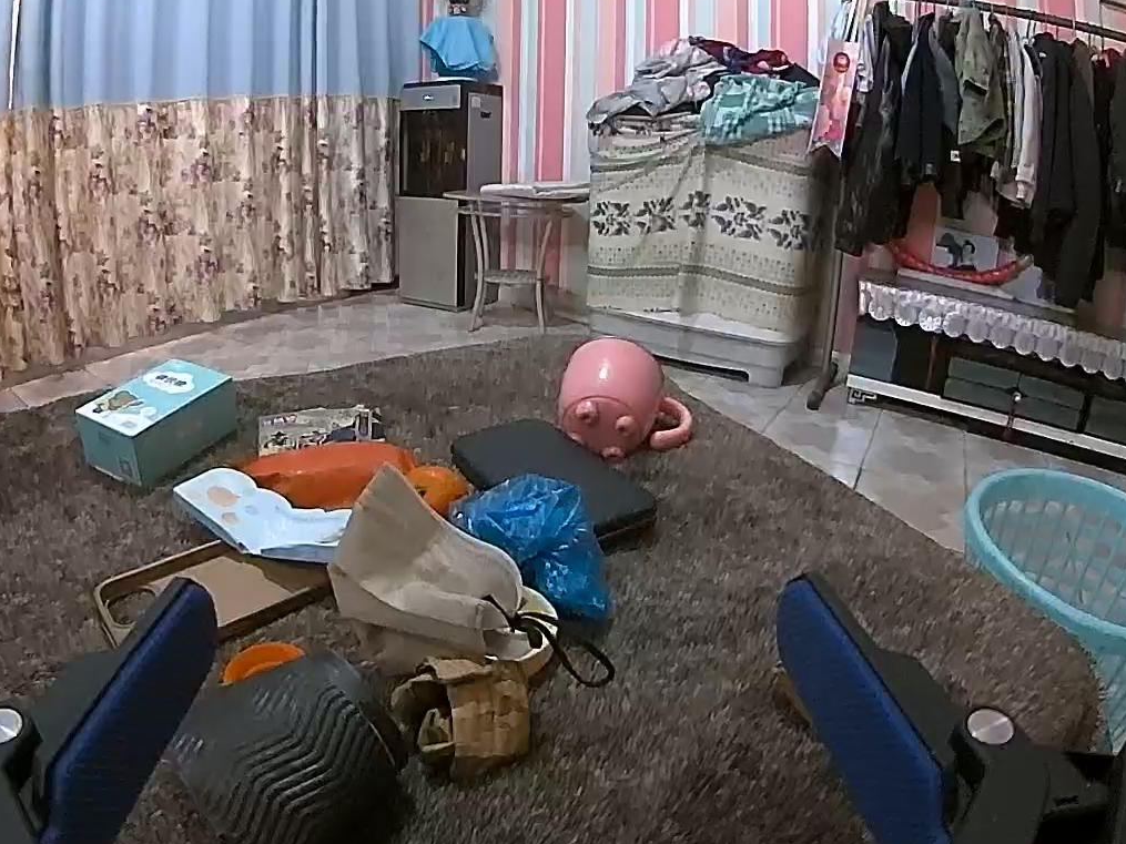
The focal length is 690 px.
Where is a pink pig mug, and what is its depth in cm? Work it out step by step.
Location: (610, 397)
Edges: (580, 346), (644, 450)
Apparent size = √((644 − 580)² + (450 − 346)²) = 122 px
True size ≈ 9.2 cm
Distance = focal length × true size ÷ apparent size = 690 × 9.2 ÷ 122 = 52.0 cm
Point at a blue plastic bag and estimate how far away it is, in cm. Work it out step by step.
Location: (538, 530)
Edges: (494, 485), (609, 586)
Apparent size = √((609 − 494)² + (586 − 485)²) = 153 px
True size ≈ 7.9 cm
Distance = focal length × true size ÷ apparent size = 690 × 7.9 ÷ 153 = 35.6 cm
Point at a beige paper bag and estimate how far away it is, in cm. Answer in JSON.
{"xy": [422, 575], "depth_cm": 27.0}
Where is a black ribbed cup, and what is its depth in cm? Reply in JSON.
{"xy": [294, 758], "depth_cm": 18.9}
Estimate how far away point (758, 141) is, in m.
1.891
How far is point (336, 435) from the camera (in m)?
0.499
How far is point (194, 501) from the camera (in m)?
0.381
